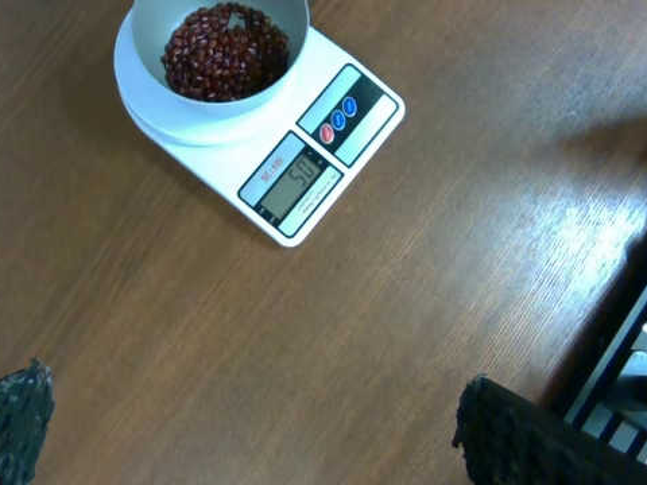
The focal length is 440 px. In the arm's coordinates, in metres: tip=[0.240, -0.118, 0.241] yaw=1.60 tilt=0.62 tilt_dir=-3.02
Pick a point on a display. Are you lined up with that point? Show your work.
Display: at (302, 174)
Where the gripper would land, going straight down: (280, 338)
Offset right in the image ≈ 0.018 m
Offset up in the image ≈ 0.127 m
Image right, in the arm's axes = (cos(yaw), sin(yaw)) = (cos(1.60), sin(1.60)) = (-0.029, 1.000)
Image up, in the arm's axes = (-sin(yaw), cos(yaw)) = (-1.000, -0.029)
Move = offset right × image right + offset up × image up = 0.018 × (-0.029, 1.000) + 0.127 × (-1.000, -0.029) = (-0.128, 0.014) m
Target = tip + move = (0.240, -0.118) + (-0.128, 0.014) = (0.112, -0.104) m
Length of the move = √((-0.128)² + 0.014²) = 0.129 m
Lined up (within 0.02 m)? 0.129 ≥ 0.02, so no
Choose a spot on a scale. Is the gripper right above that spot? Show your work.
Scale: at (281, 155)
Where the gripper would land, going straight down: (280, 338)
Offset right in the image ≈ 0.000 m
Offset up in the image ≈ 0.141 m
Image right, in the arm's axes = (cos(yaw), sin(yaw)) = (cos(1.60), sin(1.60)) = (-0.029, 1.000)
Image up, in the arm's axes = (-sin(yaw), cos(yaw)) = (-1.000, -0.029)
Move = offset right × image right + offset up × image up = 0.000 × (-0.029, 1.000) + 0.141 × (-1.000, -0.029) = (-0.141, -0.004) m
Target = tip + move = (0.240, -0.118) + (-0.141, -0.004) = (0.099, -0.122) m
Length of the move = √((-0.141)² + (-0.004)²) = 0.141 m
Lined up (within 0.02 m)? 0.141 ≥ 0.02, so no
